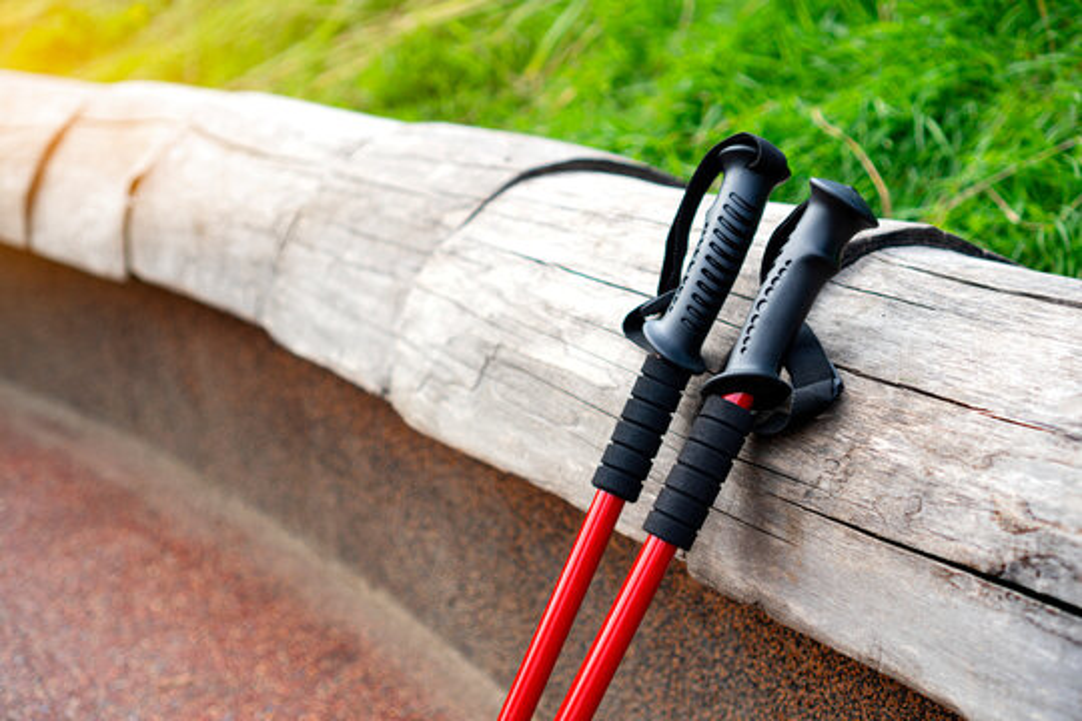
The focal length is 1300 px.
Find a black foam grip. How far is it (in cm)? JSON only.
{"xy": [698, 473], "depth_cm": 84.2}
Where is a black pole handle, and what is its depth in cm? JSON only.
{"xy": [756, 357], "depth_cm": 84.3}
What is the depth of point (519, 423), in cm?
106.1
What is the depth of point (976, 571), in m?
0.772
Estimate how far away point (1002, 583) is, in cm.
76.2
